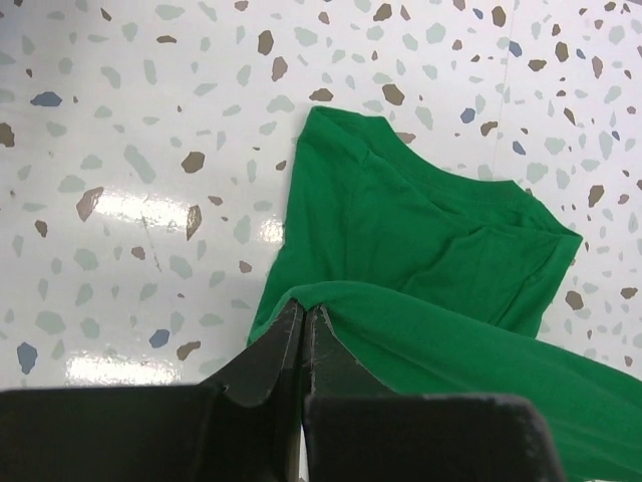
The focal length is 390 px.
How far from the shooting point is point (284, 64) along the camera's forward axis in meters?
0.314

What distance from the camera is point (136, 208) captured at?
0.951 ft

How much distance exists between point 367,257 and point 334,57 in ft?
0.548

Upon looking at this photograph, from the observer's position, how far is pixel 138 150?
0.955 ft

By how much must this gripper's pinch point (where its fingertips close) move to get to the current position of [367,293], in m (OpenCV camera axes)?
(0.027, -0.002, 0.033)

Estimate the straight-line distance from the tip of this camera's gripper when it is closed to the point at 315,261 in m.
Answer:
0.159

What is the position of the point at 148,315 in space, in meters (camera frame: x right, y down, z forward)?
(-0.133, 0.053, 0.290)

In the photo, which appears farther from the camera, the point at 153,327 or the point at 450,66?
the point at 450,66

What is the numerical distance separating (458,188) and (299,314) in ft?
0.837

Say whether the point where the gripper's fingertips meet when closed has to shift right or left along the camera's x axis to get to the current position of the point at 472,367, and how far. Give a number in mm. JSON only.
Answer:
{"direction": "right", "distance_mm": 75}

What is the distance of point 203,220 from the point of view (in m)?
0.299

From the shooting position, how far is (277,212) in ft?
1.018

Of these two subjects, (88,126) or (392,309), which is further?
(88,126)

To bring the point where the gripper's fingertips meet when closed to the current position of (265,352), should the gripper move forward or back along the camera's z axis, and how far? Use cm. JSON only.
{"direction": "back", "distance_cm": 5.5}

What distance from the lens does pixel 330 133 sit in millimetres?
308

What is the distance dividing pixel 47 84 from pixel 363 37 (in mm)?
245

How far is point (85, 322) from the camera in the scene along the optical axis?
28.1 centimetres

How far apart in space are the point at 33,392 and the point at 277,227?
278 millimetres

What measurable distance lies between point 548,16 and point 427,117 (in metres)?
0.162

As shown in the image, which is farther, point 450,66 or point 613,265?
point 613,265

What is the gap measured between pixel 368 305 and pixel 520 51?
31.3cm

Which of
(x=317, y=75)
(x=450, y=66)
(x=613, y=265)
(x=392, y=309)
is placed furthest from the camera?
(x=613, y=265)

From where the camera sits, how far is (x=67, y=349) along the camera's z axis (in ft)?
0.914

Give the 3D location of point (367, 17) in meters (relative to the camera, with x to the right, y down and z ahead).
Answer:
(0.034, -0.192, 0.329)

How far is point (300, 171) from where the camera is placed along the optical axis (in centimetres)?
30.6

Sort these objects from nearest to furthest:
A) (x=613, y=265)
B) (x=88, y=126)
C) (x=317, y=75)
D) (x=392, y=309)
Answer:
(x=392, y=309) < (x=88, y=126) < (x=317, y=75) < (x=613, y=265)

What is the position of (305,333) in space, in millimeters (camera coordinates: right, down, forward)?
(-6, 25, 111)
